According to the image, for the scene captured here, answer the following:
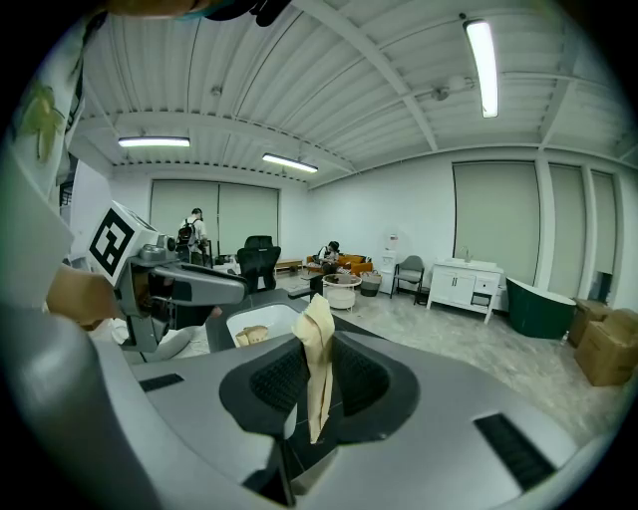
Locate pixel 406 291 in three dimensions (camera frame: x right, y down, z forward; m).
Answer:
(1.897, 0.762, 3.044)

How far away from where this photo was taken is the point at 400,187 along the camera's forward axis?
3004mm

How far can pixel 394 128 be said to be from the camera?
2042 millimetres

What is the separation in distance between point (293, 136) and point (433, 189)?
2.993 metres

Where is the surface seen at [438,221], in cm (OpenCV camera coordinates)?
(230.9, -69.7, 249.1)

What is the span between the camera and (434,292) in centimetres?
216.2

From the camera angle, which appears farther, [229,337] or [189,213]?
[189,213]

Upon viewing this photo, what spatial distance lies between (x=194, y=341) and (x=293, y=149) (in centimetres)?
355.2

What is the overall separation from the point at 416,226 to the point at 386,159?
1.650 meters

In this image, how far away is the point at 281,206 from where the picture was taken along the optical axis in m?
4.790

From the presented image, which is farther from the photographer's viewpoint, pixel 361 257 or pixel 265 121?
pixel 361 257

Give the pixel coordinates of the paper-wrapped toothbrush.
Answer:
(317,375)

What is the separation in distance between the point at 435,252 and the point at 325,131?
3.143 meters

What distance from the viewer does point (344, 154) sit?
3.180 m

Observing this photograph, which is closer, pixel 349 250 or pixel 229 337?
pixel 229 337

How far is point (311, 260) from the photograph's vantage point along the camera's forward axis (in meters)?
4.935

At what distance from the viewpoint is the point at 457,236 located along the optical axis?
2275 millimetres

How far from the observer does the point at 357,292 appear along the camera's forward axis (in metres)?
3.229
